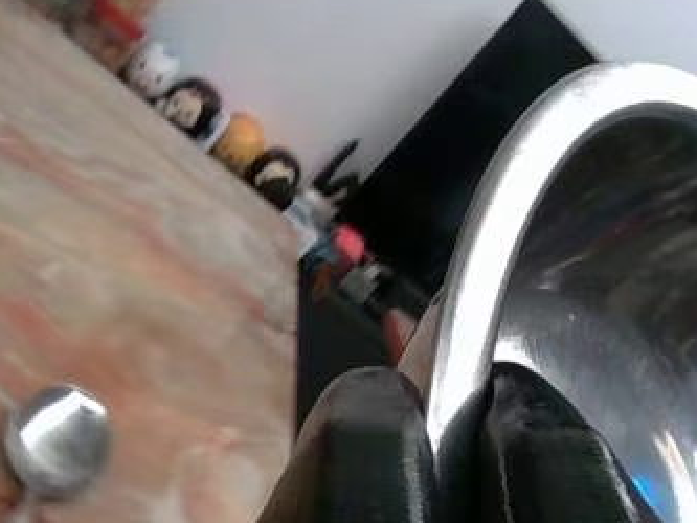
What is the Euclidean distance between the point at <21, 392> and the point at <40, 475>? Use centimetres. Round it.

6 cm

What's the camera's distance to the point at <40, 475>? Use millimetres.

311 mm

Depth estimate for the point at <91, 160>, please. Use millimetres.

686 mm

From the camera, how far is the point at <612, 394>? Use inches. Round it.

7 in

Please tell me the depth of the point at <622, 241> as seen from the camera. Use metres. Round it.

0.17 m

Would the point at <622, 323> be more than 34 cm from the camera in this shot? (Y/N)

N

